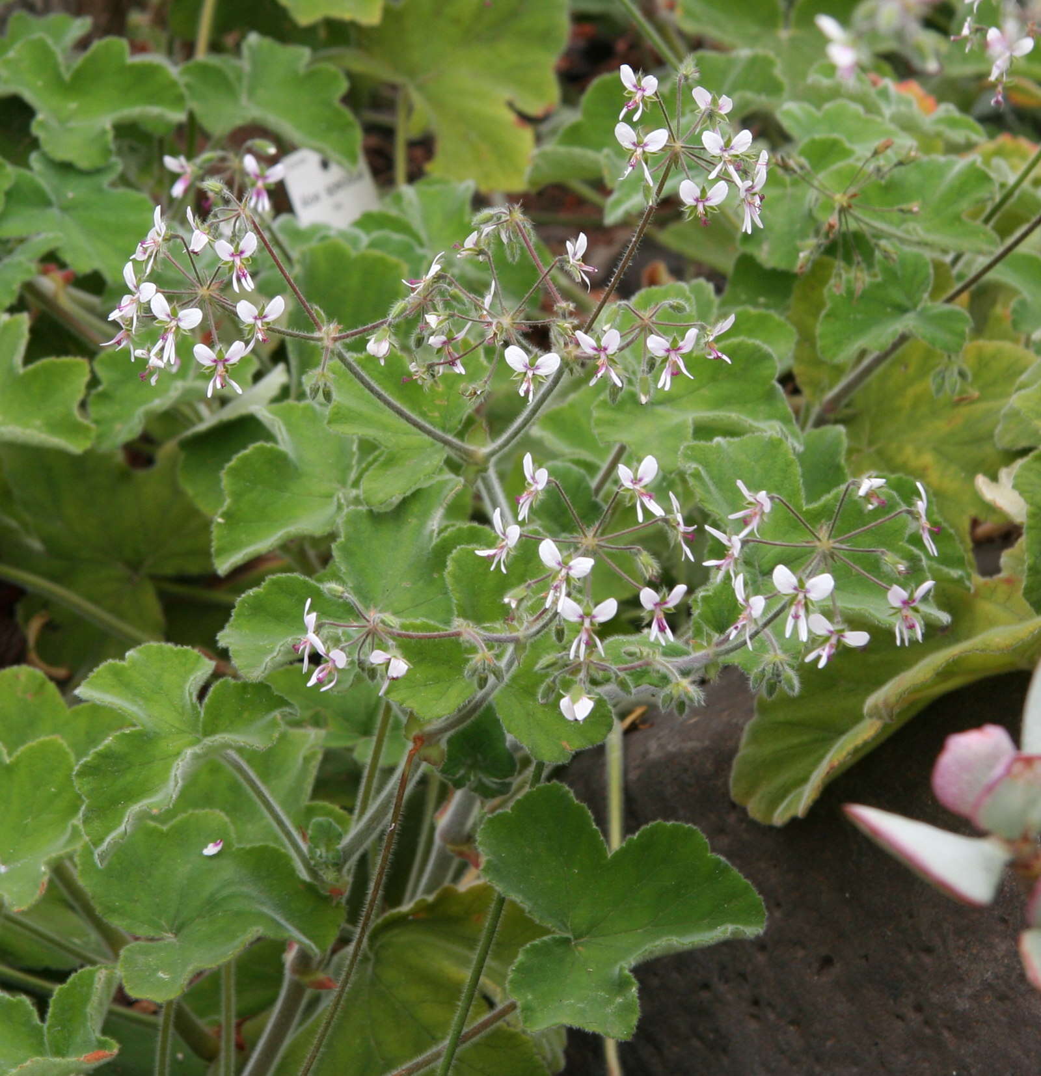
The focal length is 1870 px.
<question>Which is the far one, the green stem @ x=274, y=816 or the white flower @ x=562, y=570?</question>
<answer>Probably the green stem.</answer>
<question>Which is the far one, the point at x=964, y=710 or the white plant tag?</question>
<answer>Probably the white plant tag.</answer>
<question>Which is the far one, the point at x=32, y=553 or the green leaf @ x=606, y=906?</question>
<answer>Probably the point at x=32, y=553.</answer>
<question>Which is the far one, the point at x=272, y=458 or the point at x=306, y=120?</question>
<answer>Probably the point at x=306, y=120.</answer>
